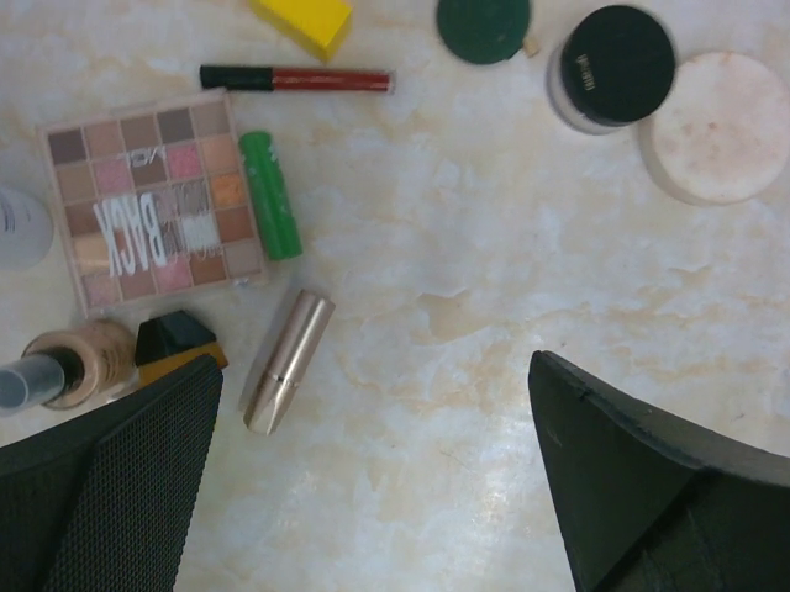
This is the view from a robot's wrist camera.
If the image's left-right axis were reversed, which side of the green disc would the black compact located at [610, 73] be on: left or right? -> left
Scanning the picture right to left like Arabic text, which would you reach first, the black compact or the green disc? -> the black compact
